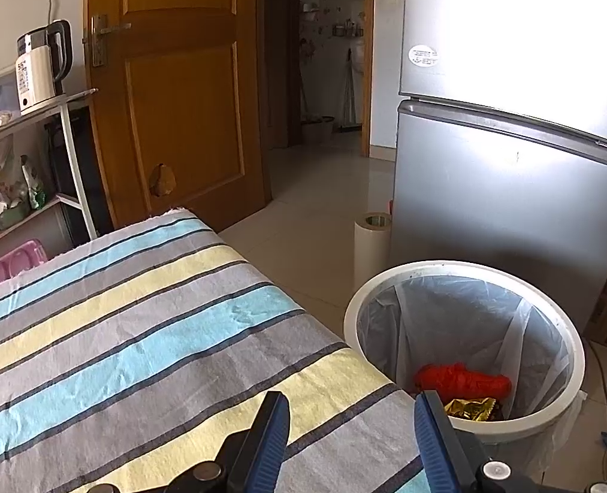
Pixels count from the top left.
Query: Depth ordering question: the white trash bin @ (x=568, y=329) in front of the gold wrapper @ (x=470, y=408) relative to the camera?
Result: Yes
Query: I want the one farther from the camera, the striped tablecloth @ (x=89, y=365) or the silver fridge @ (x=527, y=125).
Result: The silver fridge
Query: Taking the crumpled red bag @ (x=461, y=380) as the closer one, how much farther is the spot at (x=361, y=59)?
Result: Approximately 302 centimetres
Query: Estimate how far from the lens the paper roll @ (x=371, y=245) is.
Result: Approximately 101 centimetres
Query: What depth would a depth sensor at the camera report for the spot at (x=263, y=92)?
Result: Approximately 164 centimetres
Query: Is the spot at (x=559, y=217) farther from the camera than the brown door @ (x=173, y=65), or is it the other way around?
Result: The brown door @ (x=173, y=65)
Query: Would the spot at (x=244, y=94) be more than 290 centimetres from the camera in this shot?
Result: No
Query: Estimate the camera's range to the spot at (x=254, y=208).
Result: Approximately 175 centimetres
